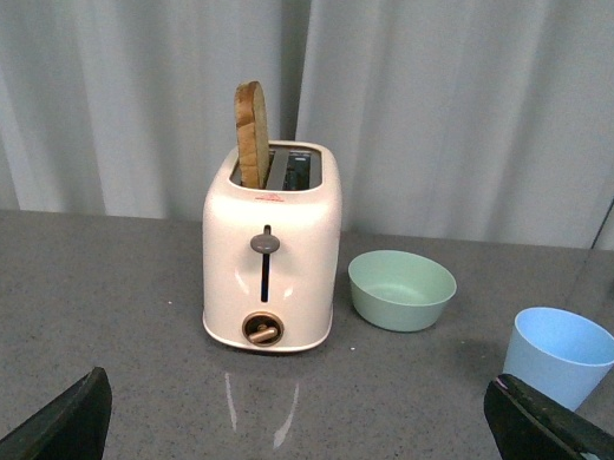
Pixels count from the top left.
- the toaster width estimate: 4.8 in
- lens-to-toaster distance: 15.2 in
